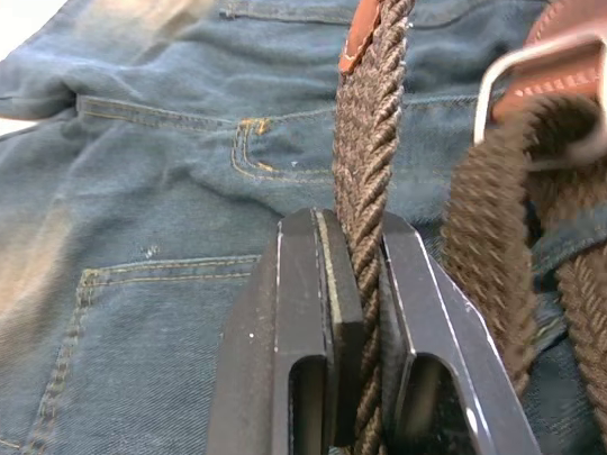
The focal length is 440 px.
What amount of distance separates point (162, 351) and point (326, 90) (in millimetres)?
138

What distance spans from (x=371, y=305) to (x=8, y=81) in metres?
0.388

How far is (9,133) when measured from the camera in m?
0.313

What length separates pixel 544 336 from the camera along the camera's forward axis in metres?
0.111

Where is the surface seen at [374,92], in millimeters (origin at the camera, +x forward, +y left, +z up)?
(79, -13, 24)

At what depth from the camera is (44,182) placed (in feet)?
0.864

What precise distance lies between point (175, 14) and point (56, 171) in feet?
0.465

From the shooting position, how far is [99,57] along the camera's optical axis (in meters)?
0.315

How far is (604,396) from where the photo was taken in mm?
96

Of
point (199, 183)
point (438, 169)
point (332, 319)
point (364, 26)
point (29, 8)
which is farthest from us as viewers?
point (29, 8)

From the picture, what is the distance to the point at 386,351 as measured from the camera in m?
0.062

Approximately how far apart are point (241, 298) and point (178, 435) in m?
0.114

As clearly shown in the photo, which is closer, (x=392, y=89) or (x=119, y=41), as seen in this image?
(x=392, y=89)

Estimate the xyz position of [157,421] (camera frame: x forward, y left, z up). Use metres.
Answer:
(0.161, 0.053, -0.071)

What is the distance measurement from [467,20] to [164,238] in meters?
0.178

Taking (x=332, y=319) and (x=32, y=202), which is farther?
(x=32, y=202)

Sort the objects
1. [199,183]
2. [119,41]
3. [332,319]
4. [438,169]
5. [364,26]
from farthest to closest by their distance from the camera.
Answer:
[119,41] > [199,183] > [438,169] > [364,26] > [332,319]

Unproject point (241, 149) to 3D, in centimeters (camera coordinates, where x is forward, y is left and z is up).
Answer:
(21.4, 3.0, 3.8)

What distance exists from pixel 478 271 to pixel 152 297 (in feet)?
0.462

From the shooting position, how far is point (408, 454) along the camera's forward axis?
0.204ft

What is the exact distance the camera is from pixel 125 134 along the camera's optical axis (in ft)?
0.836

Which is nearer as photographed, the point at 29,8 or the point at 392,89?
the point at 392,89

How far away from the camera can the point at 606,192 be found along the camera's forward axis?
0.117 meters
